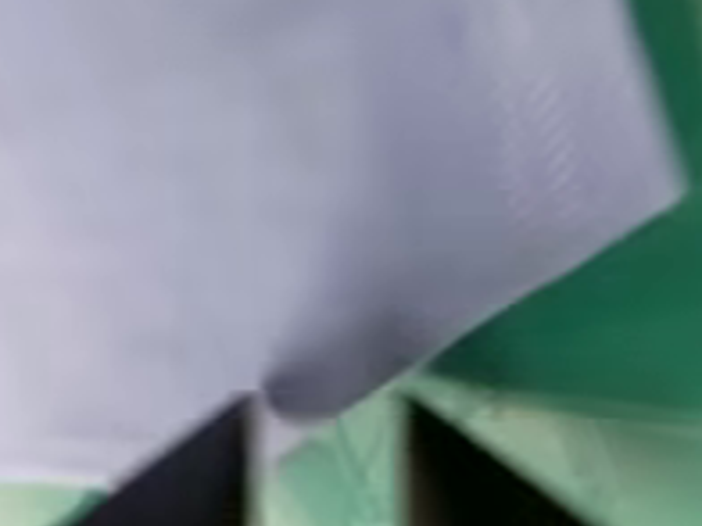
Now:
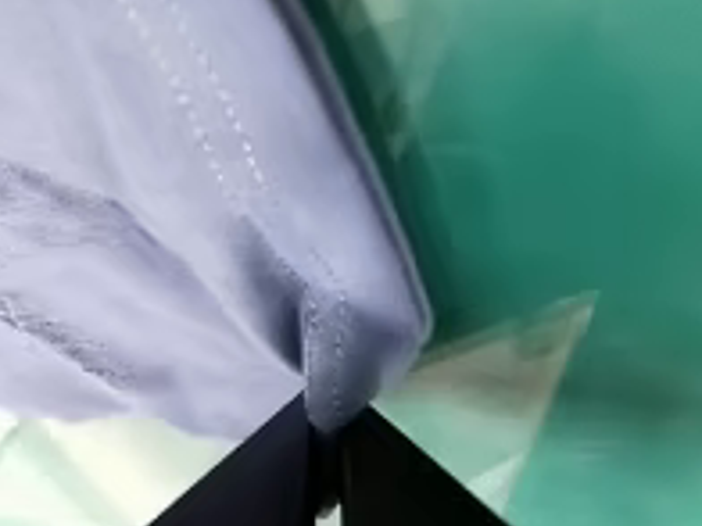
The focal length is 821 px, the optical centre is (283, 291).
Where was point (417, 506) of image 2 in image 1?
on the gripper
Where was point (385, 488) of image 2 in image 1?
on the gripper
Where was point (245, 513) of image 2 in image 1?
on the gripper
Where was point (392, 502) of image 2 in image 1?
on the gripper
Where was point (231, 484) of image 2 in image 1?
on the gripper
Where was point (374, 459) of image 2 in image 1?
on the gripper
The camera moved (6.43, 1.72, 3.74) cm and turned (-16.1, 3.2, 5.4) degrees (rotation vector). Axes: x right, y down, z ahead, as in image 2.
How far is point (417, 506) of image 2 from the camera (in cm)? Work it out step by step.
Same point in image 1: it moves with the camera, so can't triangulate
Depth ≈ 11.3 cm
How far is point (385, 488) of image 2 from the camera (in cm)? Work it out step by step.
Same point in image 1: it moves with the camera, so can't triangulate
Depth ≈ 12.0 cm
